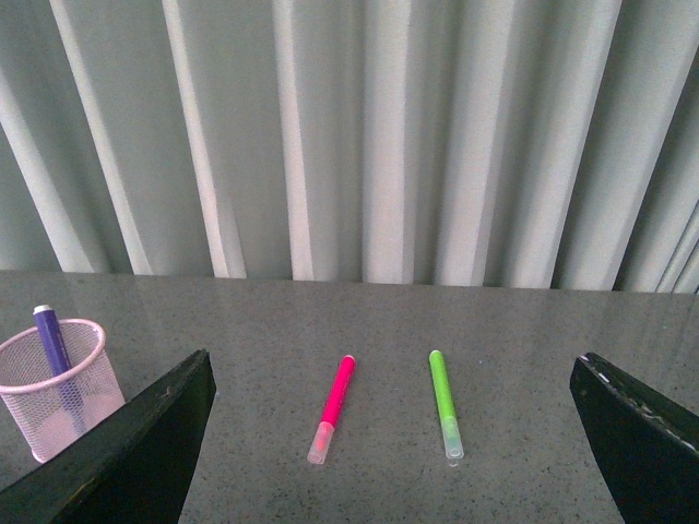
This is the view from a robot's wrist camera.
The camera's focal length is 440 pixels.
Prompt: What's the left-right and up-down distance between where the gripper is pointing and the green marker? Roughly is fine. Reply in plain English.
Response: 8 centimetres right and 26 centimetres down should do it.

Prompt: What planar nudge makes the fingers point straight at the pink pen? Roughly is fine. Reply in plain English.
Response: 2 centimetres left and 26 centimetres down, roughly.

Prompt: After going 40 centimetres forward, am I still short of the pink pen? Answer yes or no.
Response: no

Prompt: how far in front of the tool tip is the green marker, along the approach
Roughly is fine. Reply in plain English.
Response: 22 centimetres along the approach axis.

